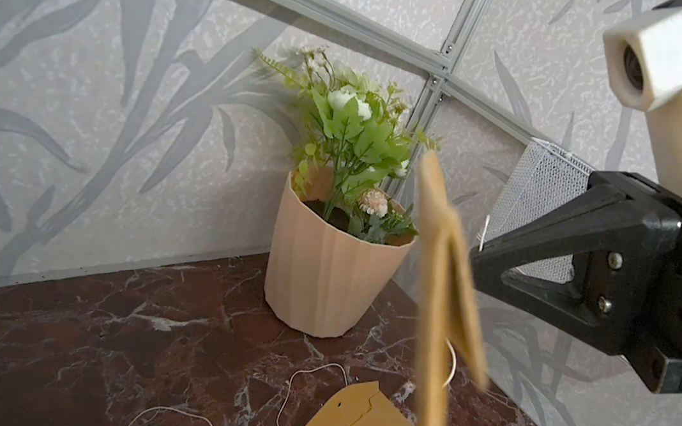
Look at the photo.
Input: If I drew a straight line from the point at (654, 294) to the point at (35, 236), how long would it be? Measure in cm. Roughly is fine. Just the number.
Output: 64
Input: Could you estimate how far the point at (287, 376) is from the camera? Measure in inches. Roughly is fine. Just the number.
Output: 23
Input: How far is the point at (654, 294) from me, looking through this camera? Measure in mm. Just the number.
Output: 165
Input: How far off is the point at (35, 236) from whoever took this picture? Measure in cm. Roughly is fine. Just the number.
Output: 59
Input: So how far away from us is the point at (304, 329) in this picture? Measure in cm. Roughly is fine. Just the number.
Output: 64
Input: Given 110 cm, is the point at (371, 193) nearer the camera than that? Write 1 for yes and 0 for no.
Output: 1
